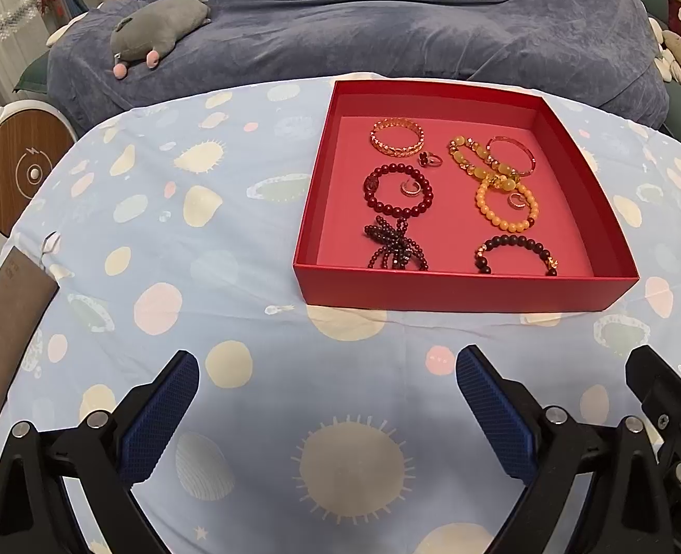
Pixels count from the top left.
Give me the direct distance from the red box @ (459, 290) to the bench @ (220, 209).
20.8 cm.
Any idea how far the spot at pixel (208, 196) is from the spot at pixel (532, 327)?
29.2 cm.
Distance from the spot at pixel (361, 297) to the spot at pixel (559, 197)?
22.6 cm.
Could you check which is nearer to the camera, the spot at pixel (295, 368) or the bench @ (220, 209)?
The spot at pixel (295, 368).
